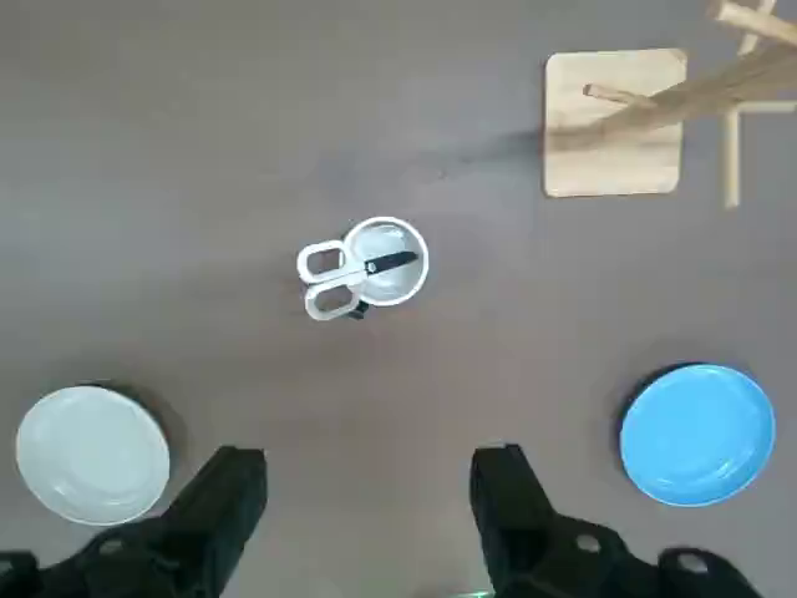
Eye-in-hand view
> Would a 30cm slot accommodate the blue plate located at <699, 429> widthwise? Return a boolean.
true
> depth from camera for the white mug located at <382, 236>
57.9cm
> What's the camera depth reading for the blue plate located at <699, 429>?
63.7cm
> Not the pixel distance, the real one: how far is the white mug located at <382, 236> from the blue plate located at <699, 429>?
49.1cm
